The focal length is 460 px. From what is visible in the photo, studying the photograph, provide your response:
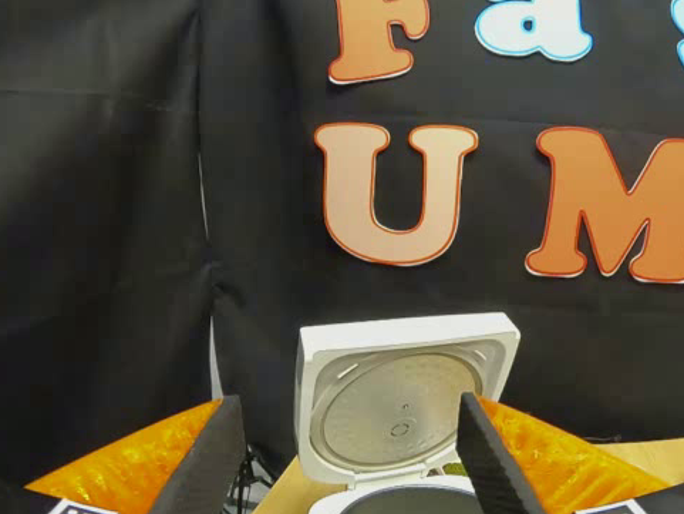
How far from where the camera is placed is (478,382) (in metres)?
0.495

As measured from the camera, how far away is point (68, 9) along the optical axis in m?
0.596

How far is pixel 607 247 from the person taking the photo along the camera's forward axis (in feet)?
2.521

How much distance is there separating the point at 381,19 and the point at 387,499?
0.977 m

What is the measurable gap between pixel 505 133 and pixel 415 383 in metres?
0.583

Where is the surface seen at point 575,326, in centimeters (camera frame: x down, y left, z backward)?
(16.7, -46.4, -81.9)

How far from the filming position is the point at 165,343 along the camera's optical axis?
963 millimetres

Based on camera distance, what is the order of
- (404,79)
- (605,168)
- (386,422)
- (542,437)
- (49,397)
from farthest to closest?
(404,79)
(605,168)
(49,397)
(386,422)
(542,437)

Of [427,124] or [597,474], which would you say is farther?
[427,124]

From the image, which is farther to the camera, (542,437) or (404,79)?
(404,79)

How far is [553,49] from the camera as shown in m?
0.730

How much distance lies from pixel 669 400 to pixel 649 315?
0.818 ft

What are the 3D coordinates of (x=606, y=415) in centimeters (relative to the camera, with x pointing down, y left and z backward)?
(40.6, -57.1, -82.1)

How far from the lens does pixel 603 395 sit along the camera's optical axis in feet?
2.685

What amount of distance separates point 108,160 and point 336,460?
705 mm

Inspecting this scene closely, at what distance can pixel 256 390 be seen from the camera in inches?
44.73

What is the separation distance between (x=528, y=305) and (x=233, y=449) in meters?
0.812

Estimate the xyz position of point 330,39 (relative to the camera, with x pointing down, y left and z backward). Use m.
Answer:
(-0.532, 0.026, -0.881)

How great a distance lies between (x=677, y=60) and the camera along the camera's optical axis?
25.06 inches

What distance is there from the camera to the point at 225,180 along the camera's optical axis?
3.408 ft

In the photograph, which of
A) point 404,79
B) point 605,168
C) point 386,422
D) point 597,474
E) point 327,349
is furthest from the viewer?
point 404,79

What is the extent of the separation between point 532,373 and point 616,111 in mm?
620
